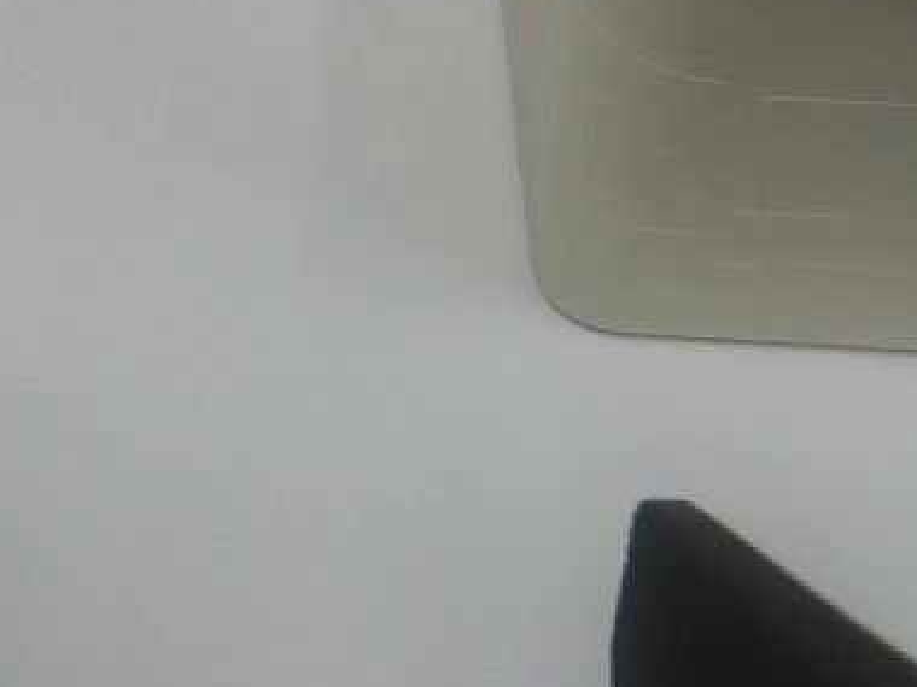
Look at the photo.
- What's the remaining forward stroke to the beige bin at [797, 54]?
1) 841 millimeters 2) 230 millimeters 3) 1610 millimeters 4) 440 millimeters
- 2)
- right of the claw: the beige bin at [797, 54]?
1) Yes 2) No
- 1)
